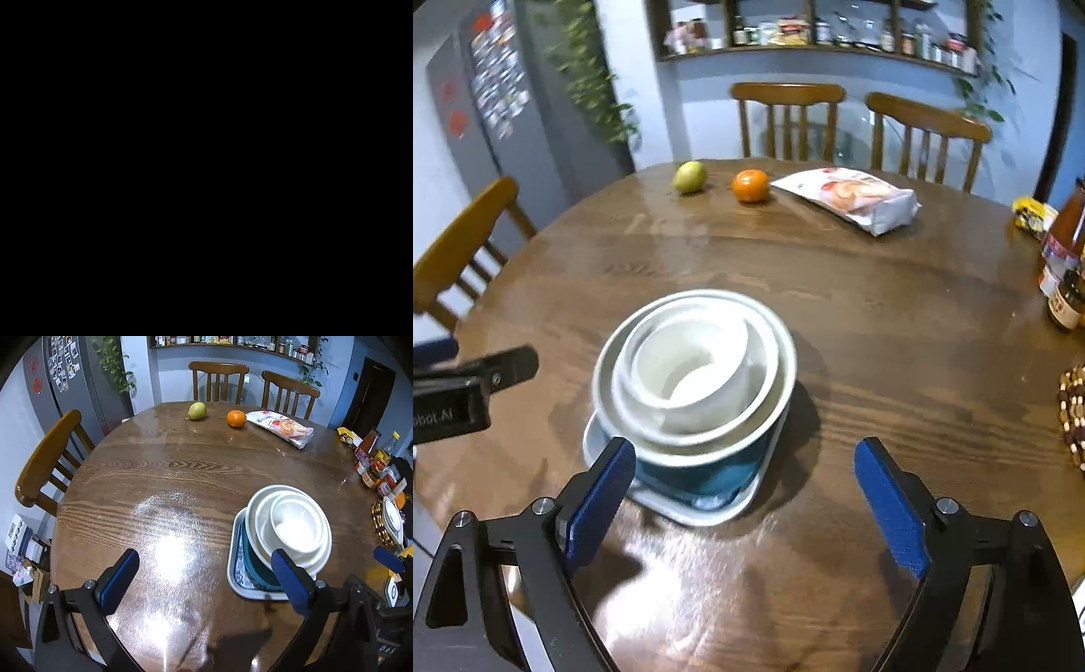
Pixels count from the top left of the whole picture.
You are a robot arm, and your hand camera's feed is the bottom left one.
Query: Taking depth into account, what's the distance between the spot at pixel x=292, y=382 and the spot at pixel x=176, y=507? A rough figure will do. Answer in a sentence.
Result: Measured in 3D, the distance from the spot at pixel x=292, y=382 to the spot at pixel x=176, y=507 is 1.13 m.
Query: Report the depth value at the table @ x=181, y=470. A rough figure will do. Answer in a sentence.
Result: The table @ x=181, y=470 appears at a camera distance of 0.33 m.
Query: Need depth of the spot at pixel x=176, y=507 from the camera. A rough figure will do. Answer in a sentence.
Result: The range from the camera to the spot at pixel x=176, y=507 is 0.28 m.
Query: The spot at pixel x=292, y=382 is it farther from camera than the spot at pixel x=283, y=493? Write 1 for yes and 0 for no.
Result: 1
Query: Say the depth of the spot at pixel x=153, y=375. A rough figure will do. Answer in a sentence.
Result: The spot at pixel x=153, y=375 has a depth from the camera of 0.94 m.
